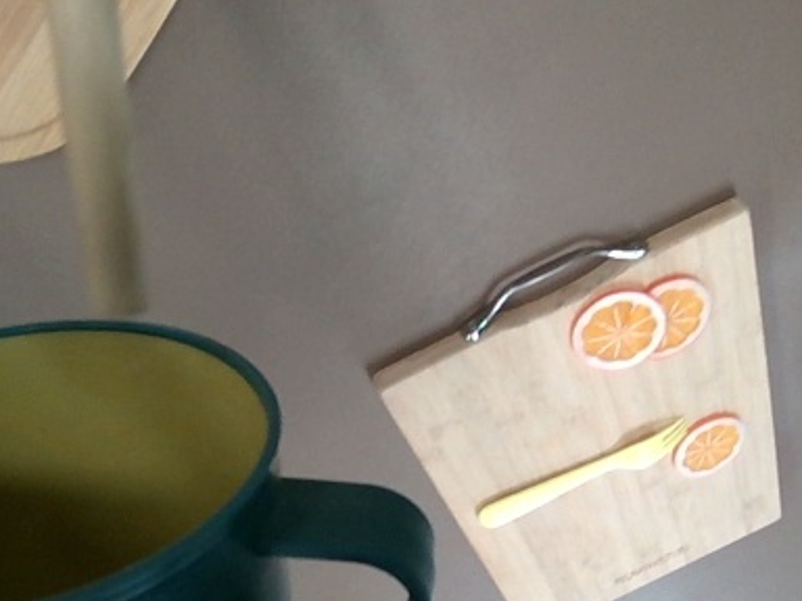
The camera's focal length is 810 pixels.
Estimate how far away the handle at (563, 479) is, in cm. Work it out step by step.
True span ≈ 10.1 cm
Endpoints: (481, 520), (612, 455)
Span in the image = √((612 - 481)² + (520 - 455)²) = 146 px
Distance from the camera = focal length · true span / span in the image = 810 · 10.1 / 146 = 56.0 cm
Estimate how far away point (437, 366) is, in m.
0.466
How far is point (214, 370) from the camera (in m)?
0.165
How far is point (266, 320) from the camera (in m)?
0.432
